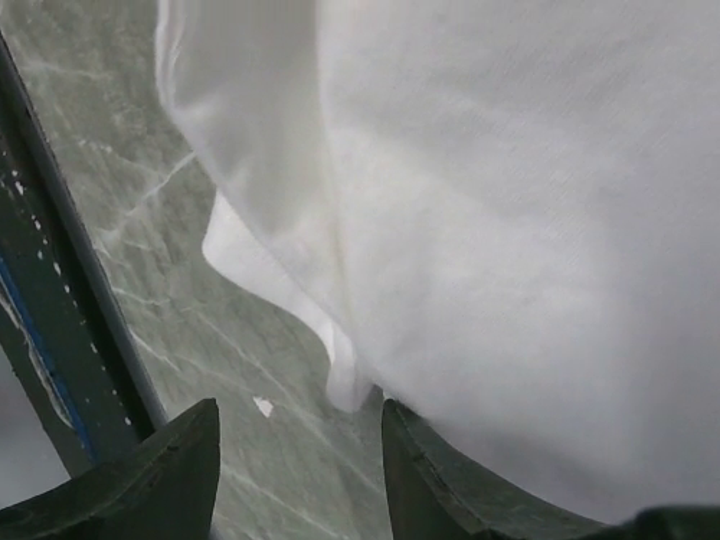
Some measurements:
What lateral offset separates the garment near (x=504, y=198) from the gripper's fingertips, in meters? right: 0.043 meters
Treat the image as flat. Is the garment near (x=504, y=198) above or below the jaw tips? above
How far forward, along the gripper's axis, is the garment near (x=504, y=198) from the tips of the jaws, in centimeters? roughly 1.6 centimeters
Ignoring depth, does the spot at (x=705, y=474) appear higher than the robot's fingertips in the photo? no
